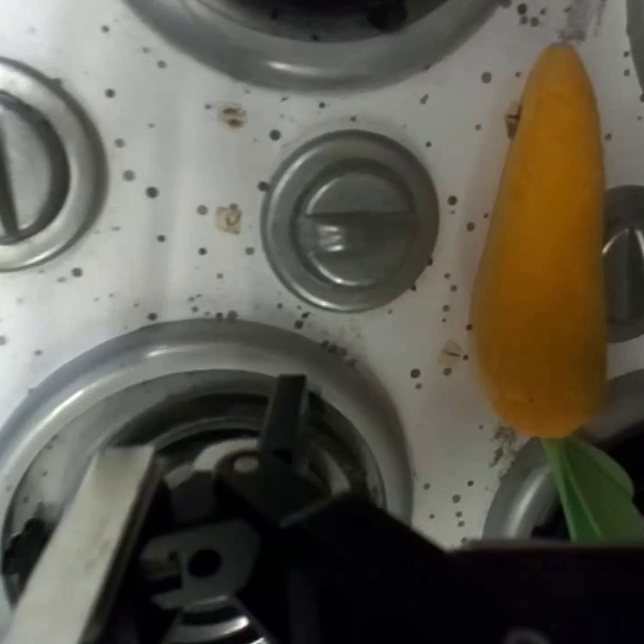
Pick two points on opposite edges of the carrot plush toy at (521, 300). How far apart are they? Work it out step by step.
Real span ~ 4.2 cm
Endpoints: (472, 306), (604, 292)
Span in the image = sqrt((604 - 472)**2 + (306 - 292)**2) = 133 px
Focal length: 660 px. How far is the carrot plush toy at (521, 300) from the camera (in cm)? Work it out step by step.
Distance from the camera = focal length * real span / span in the image = 660 * 4.2 / 133 = 20.8 cm
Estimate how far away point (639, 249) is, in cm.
23.3
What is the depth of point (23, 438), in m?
0.193
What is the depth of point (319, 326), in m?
0.216
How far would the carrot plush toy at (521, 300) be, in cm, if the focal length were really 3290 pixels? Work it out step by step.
Distance from the camera = focal length * real span / span in the image = 3290 * 4.2 / 133 = 103.9 cm
